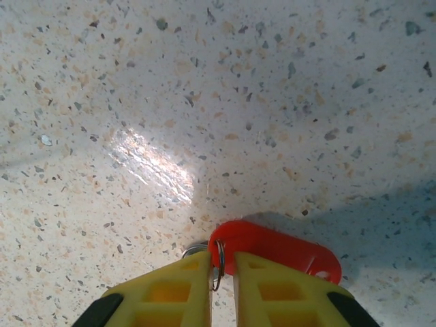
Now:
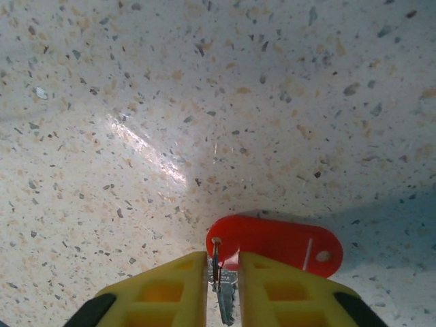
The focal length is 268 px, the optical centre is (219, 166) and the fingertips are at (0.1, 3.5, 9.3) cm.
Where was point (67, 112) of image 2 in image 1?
[69, 156]
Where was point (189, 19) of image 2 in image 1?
[179, 74]
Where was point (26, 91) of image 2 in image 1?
[32, 139]
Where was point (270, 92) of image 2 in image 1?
[256, 138]
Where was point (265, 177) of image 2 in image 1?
[255, 215]
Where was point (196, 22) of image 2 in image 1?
[185, 77]
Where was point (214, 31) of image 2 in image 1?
[202, 84]
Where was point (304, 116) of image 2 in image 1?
[289, 159]
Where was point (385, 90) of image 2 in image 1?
[363, 135]
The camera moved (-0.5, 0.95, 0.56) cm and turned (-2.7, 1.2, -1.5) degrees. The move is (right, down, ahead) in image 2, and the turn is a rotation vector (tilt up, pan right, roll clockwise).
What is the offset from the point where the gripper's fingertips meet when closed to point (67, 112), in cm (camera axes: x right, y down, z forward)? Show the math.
Same point in image 1: (69, 156)
Lens distortion: small
Without the rotation = (69, 156) rotated by (2.7, -1.2, 1.5) degrees = (62, 139)
Shift in y = 139 − 112 = 27 px
Pixels from centre = 139 − 166 = -27 px
Depth = (focal length × move down − pixels from centre × move ahead) / shift = (268 × 0.95 − (-27) × 0.56) / 27 = (254.6 − (-15.12)) / 27 = 269.72 / 27 = 10.0 cm
Right of the camera = (x − centre x) × depth / focal length = (67 − 219) × 10.0 / 268 = -5.7 cm
Down from the camera = (y − centre y) × depth / focal length = (112 − 166) × 10.0 / 268 = -2.0 cm
Offset = (right, down, depth) − fingertips = (-5.7, -2.0, 10.0) − (0.1, 3.5, 9.3) = (-5.8, -5.5, 0.7) cm
Between the fingers? no
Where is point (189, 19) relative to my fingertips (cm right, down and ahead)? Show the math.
Same point in image 1: (179, 74)
Lens distortion: small
Without the rotation = (179, 74) rotated by (2.7, -1.2, 1.5) degrees = (175, 58)
Shift in y = 58 − 19 = 39 px
Pixels from centre = 58 − 166 = -108 px
Depth = (focal length × move down − pixels from centre × move ahead) / shift = (268 × 0.95 − (-108) × 0.56) / 39 = (254.6 − (-60.48)) / 39 = 315.08 / 39 = 8.1 cm
Right of the camera = (x − centre x) × depth / focal length = (189 − 219) × 8.1 / 268 = -0.9 cm
Down from the camera = (y − centre y) × depth / focal length = (19 − 166) × 8.1 / 268 = -4.4 cm
Offset = (right, down, depth) − fingertips = (-0.9, -4.4, 8.1) − (0.1, 3.5, 9.3) = (-1.0, -7.9, -1.2) cm
Between the fingers? no
